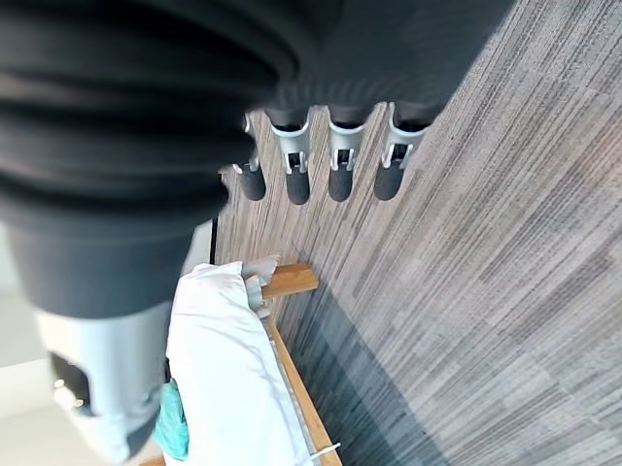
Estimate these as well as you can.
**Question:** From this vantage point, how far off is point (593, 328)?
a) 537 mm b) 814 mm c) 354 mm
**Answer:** a)

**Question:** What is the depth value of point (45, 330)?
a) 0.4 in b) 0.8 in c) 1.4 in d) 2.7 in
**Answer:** d)

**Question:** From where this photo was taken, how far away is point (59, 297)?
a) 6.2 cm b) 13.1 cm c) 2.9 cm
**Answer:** a)

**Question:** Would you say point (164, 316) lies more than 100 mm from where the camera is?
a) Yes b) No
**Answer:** b)

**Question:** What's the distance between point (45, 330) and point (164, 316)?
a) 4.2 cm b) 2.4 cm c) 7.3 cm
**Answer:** b)

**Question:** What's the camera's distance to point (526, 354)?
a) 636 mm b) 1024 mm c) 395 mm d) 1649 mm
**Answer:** a)

